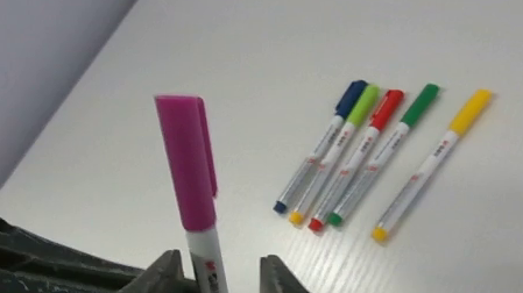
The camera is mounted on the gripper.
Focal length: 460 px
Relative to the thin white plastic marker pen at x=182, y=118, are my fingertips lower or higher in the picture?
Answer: lower
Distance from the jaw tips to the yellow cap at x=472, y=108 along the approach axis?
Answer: 19 cm
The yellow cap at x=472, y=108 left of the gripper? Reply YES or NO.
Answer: NO
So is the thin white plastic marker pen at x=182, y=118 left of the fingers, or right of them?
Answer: left
